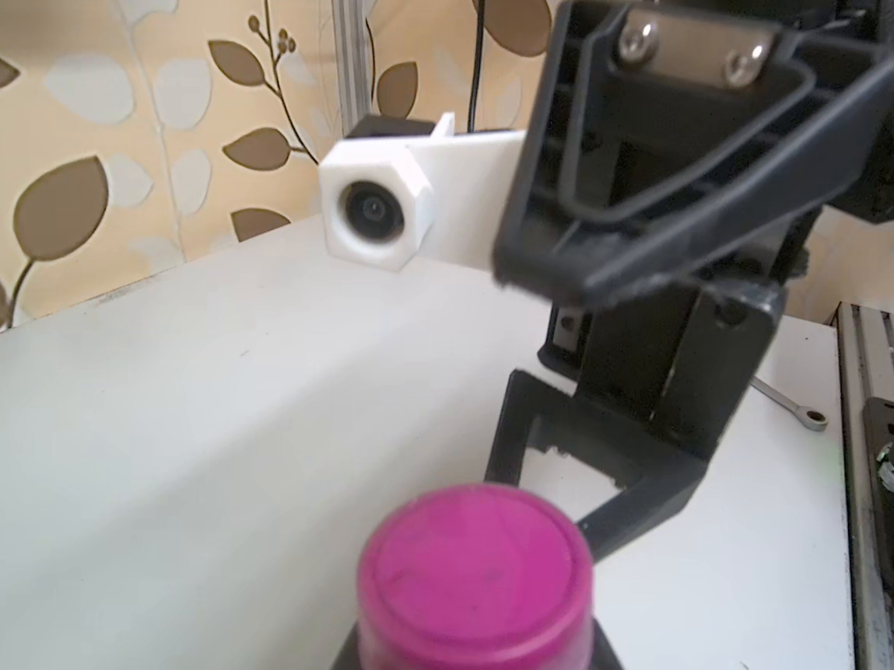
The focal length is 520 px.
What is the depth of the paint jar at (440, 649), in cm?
7.1
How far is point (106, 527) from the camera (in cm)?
31.6
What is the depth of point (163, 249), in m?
0.63
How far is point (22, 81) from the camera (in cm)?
47.8
